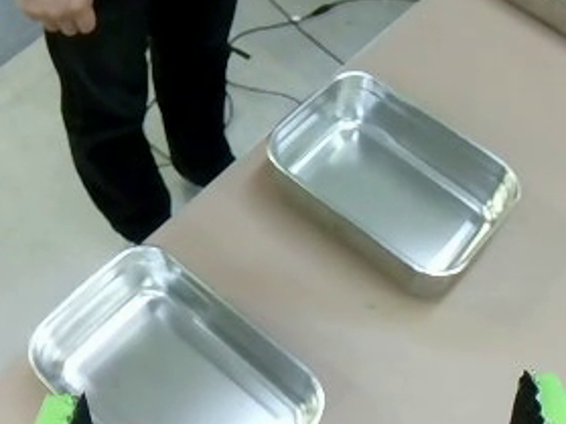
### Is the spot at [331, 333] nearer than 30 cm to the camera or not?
no

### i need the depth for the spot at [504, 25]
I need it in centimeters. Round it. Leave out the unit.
73

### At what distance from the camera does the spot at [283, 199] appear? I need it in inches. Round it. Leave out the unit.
24

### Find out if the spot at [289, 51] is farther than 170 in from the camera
no

